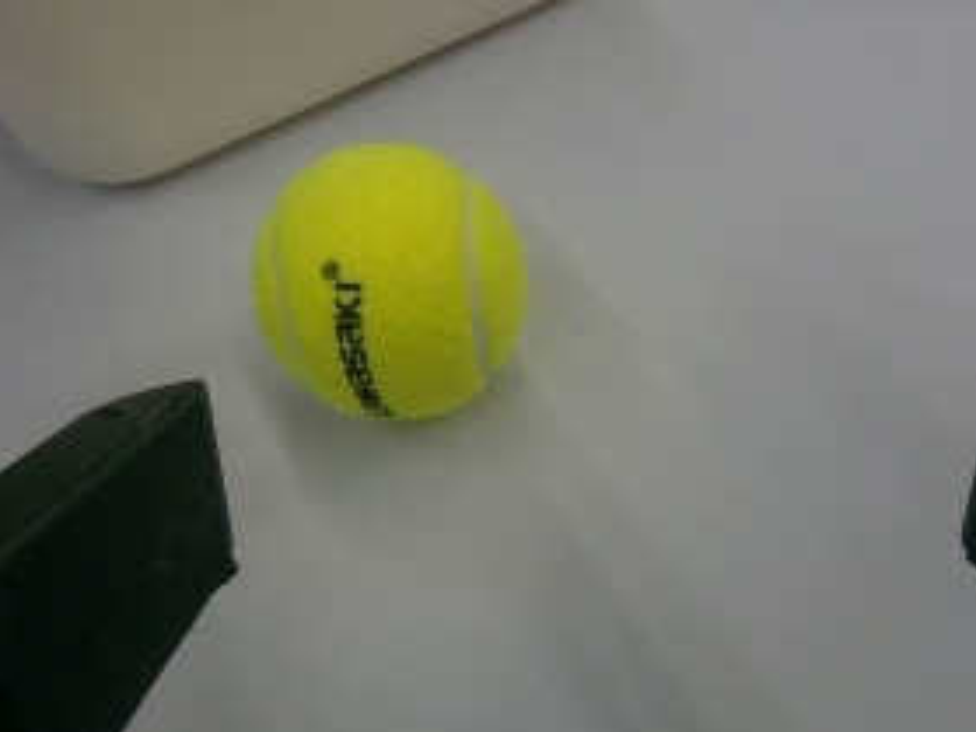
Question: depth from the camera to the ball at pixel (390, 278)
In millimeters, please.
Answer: 160

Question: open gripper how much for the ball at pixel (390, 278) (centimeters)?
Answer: 6.2

